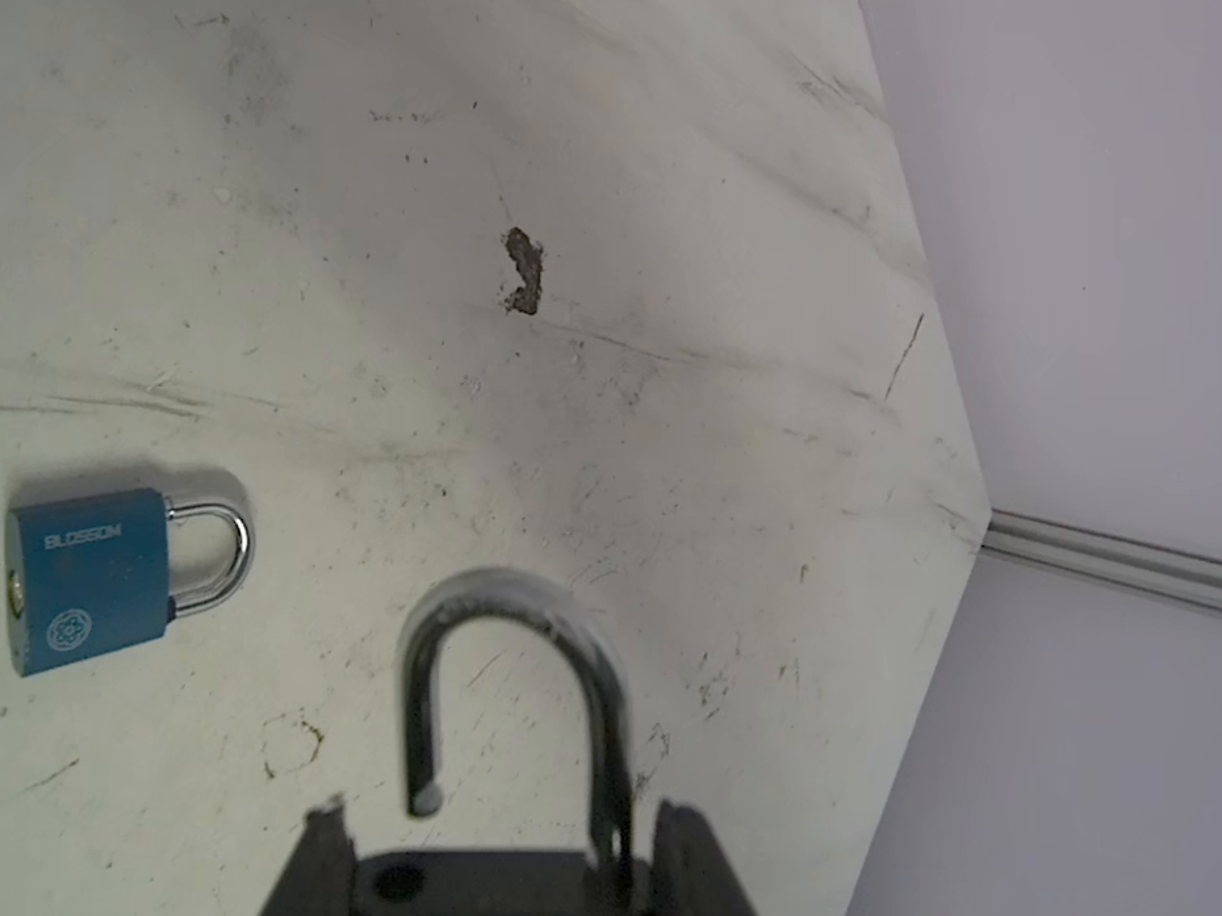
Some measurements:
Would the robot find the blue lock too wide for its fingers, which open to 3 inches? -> No.
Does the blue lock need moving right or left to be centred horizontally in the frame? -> Right.
